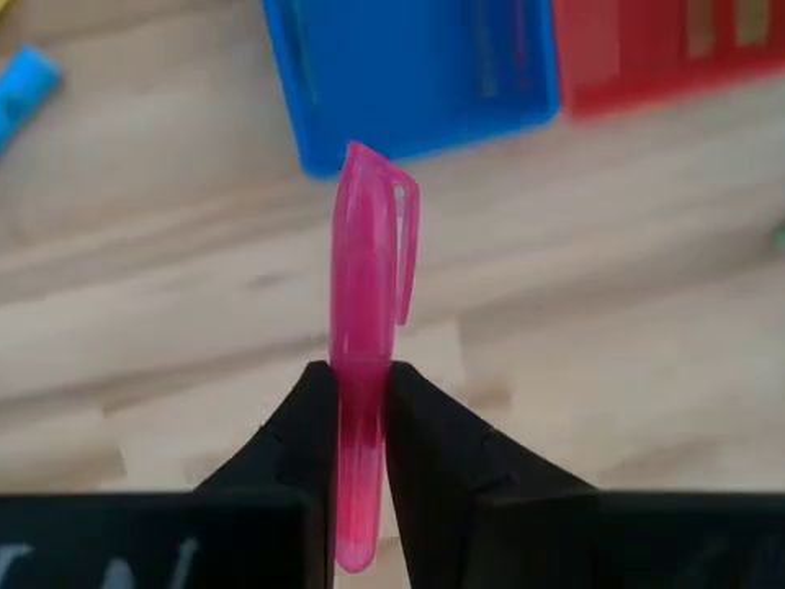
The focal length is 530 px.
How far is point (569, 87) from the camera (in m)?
0.278
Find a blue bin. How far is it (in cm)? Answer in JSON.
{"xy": [417, 76], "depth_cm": 26.9}
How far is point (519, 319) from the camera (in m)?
0.315
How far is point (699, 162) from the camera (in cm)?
30.6
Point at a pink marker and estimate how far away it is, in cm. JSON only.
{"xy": [378, 193], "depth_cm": 9.5}
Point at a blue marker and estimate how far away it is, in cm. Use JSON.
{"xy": [28, 80], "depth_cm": 23.4}
